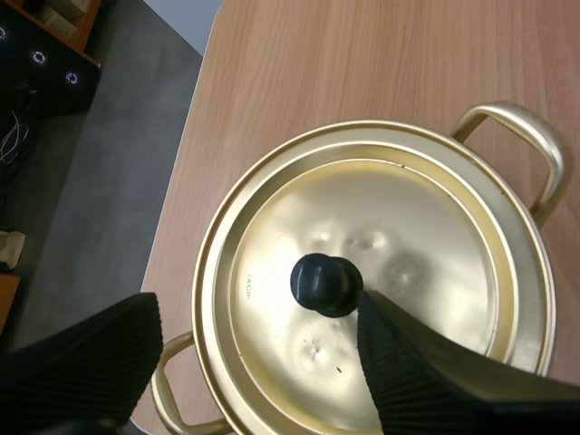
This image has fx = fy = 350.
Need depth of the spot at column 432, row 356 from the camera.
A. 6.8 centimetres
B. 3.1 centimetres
A. 6.8 centimetres
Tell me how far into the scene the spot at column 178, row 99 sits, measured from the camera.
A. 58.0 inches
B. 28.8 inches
A. 58.0 inches
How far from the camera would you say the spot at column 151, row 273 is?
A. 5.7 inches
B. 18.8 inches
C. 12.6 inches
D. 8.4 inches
C. 12.6 inches
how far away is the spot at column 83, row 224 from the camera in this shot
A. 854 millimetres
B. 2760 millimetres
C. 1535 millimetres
C. 1535 millimetres
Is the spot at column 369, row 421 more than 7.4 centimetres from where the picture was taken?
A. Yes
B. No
A. Yes
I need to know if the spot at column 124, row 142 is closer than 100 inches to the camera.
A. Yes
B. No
A. Yes
